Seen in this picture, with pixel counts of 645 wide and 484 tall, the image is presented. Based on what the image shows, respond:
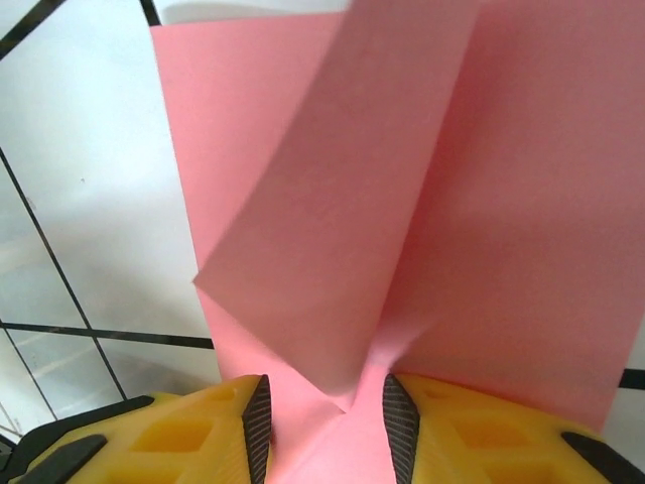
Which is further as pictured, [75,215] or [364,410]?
[75,215]

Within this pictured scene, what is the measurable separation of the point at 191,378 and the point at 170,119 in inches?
3.47

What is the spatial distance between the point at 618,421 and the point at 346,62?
79mm

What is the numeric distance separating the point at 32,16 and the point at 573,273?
0.462ft

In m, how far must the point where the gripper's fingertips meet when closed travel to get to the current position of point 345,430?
0.02

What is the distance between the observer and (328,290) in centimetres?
9.0

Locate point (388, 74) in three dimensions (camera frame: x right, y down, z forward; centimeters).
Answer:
(1.1, -2.9, 6.6)

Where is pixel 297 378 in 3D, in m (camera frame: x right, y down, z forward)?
(-0.007, 0.036, 0.108)

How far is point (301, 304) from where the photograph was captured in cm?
9.6

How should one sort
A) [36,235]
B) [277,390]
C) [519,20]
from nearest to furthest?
[519,20]
[277,390]
[36,235]

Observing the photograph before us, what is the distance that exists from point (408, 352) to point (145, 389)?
122 millimetres

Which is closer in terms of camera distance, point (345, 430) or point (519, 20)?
point (519, 20)

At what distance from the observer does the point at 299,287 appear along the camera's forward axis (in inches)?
3.71

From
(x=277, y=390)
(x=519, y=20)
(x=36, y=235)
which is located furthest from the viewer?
(x=36, y=235)

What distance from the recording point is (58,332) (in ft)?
0.60

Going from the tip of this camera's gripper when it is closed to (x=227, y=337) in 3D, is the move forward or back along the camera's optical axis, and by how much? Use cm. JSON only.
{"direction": "forward", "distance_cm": 2.4}

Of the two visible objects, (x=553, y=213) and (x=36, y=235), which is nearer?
(x=553, y=213)

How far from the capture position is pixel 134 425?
0.07 metres

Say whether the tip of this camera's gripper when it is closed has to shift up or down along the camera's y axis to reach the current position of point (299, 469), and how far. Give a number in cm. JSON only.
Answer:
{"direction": "down", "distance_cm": 3.6}

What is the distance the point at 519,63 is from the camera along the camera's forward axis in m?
0.06

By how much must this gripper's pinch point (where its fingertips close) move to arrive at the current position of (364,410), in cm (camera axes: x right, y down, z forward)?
(0.9, 0.7, 0.8)

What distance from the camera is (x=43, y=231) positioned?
0.494 ft

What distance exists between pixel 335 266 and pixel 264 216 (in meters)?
0.02

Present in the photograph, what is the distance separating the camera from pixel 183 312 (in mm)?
124

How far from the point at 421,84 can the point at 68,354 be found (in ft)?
0.66

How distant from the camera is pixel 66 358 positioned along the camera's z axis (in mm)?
191

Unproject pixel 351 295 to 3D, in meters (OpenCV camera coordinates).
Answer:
(0.006, 0.011, 0.088)
